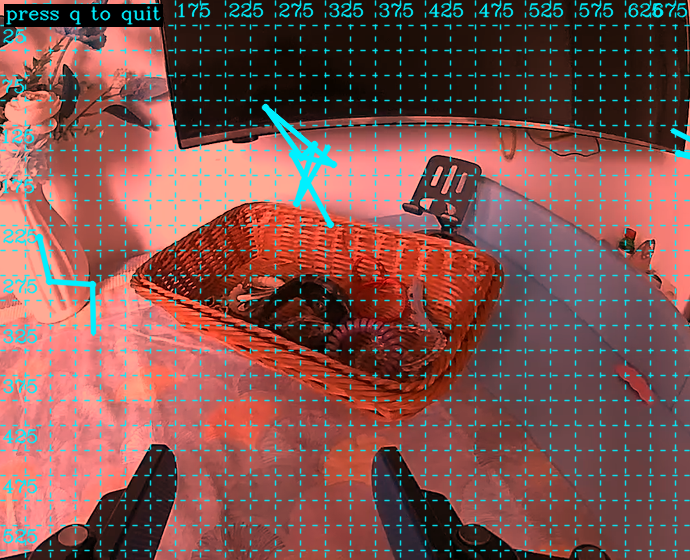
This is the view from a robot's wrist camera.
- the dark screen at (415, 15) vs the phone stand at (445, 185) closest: the dark screen
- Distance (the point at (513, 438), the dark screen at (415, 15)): 40.6 centimeters
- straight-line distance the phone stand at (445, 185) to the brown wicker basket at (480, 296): 20.8 centimeters
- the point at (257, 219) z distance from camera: 46.2 centimeters
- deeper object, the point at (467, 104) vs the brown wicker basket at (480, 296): the point at (467, 104)
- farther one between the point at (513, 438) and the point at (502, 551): the point at (513, 438)
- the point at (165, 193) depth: 47.3 centimeters
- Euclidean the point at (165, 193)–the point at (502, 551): 50.4 centimeters
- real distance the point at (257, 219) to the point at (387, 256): 15.7 centimeters
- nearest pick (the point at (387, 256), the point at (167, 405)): the point at (167, 405)
